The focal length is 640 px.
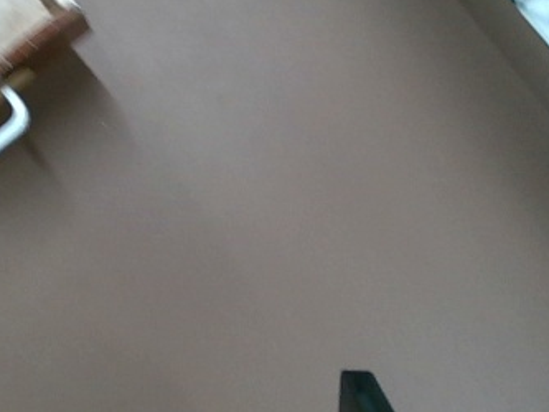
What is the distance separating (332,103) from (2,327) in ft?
1.304

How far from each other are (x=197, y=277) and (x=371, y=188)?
7.77 inches

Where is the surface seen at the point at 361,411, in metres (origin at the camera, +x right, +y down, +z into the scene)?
(0.017, 0.041, 0.133)

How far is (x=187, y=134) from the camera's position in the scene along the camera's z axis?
63.5 centimetres

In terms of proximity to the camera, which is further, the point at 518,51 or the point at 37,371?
the point at 518,51

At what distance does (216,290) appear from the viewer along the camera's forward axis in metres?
0.640

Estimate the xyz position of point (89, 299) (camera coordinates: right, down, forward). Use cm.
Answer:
(-18.3, 9.2, 62.2)

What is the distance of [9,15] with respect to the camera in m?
0.488

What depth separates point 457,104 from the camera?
2.208ft

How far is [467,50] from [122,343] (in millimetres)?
460

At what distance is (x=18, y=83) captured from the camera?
473mm

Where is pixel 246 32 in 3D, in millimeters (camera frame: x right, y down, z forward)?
(-29, -178, 642)

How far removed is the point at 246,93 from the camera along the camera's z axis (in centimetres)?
64.3

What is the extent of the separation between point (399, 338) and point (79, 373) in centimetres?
31.9

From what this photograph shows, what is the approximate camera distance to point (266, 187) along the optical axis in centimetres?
64.6

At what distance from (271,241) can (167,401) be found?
0.613ft

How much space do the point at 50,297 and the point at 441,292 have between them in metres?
0.390

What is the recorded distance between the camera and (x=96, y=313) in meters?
0.623

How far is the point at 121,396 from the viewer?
0.627m

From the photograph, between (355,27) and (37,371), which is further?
(355,27)

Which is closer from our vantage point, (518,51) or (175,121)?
(175,121)
